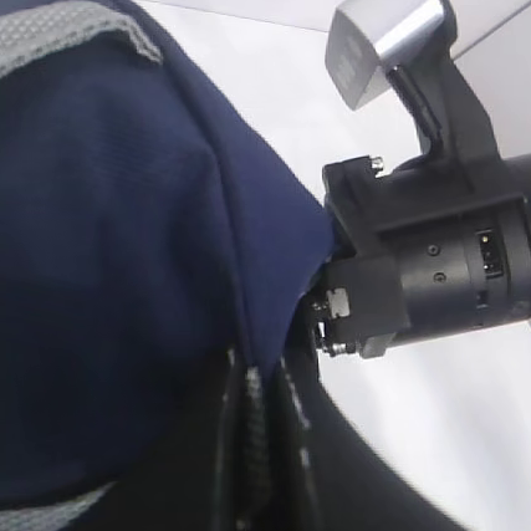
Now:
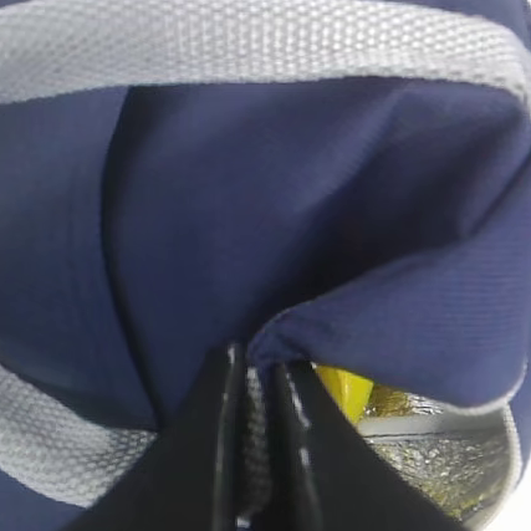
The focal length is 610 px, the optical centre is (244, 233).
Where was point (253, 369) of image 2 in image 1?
moved
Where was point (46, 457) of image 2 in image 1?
out of view
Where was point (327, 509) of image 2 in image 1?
on the gripper
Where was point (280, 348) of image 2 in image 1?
moved
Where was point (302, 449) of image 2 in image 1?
on the gripper
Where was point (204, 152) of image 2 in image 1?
out of view
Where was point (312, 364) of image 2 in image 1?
on the gripper
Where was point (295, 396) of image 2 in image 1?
on the gripper
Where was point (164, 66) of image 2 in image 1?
out of view
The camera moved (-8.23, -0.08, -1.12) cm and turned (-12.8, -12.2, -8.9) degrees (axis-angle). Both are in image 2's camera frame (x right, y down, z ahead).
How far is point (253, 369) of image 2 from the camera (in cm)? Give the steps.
Match in image 1: it moved, so can't triangulate
Estimated depth: about 11.0 cm
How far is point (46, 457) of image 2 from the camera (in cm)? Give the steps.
Match in image 1: out of view, so can't triangulate
Estimated depth: about 12.3 cm
